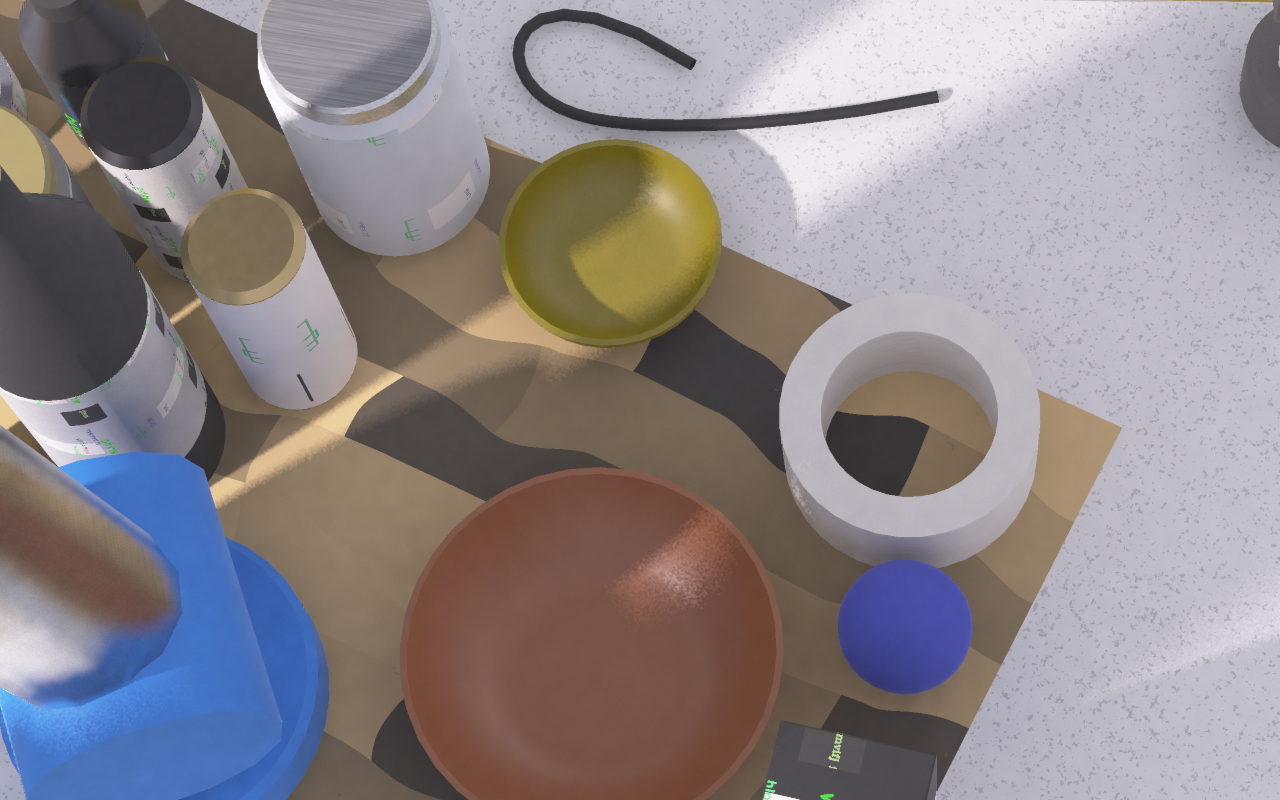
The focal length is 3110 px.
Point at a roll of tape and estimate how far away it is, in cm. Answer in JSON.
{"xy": [926, 348], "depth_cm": 136.5}
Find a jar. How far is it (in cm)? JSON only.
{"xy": [376, 118], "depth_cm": 130.5}
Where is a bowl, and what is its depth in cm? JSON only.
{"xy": [591, 643], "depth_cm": 135.8}
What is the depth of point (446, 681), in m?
1.342
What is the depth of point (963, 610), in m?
1.308
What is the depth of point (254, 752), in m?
1.282
